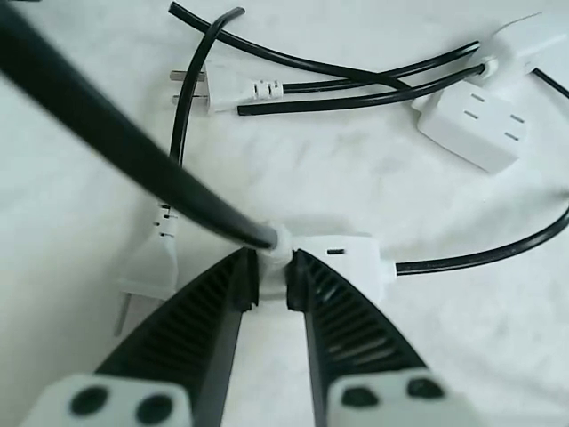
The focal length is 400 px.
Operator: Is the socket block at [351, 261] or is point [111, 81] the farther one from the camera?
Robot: point [111, 81]
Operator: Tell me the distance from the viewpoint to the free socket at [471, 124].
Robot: about 19.4cm
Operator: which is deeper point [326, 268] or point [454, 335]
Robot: point [454, 335]
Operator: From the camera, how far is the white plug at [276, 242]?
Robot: about 12.4cm
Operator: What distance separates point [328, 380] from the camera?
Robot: about 8.3cm
